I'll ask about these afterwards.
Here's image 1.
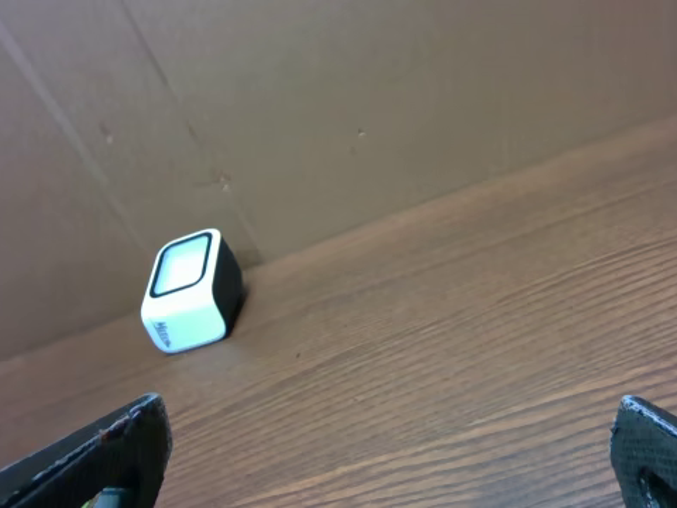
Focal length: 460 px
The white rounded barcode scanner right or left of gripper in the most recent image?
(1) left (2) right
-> 1
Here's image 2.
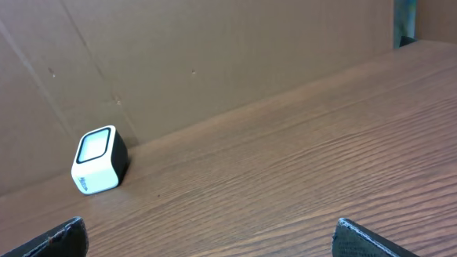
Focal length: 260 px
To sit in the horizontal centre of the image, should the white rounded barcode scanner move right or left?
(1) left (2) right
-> 2
